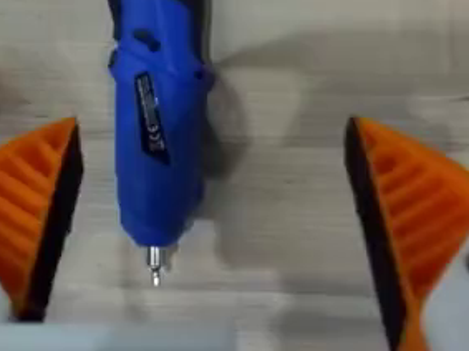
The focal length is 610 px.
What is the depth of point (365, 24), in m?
0.362
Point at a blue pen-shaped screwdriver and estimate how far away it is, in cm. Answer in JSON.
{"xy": [158, 62], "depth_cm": 32.7}
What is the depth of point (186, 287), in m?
0.368
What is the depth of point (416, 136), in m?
0.359
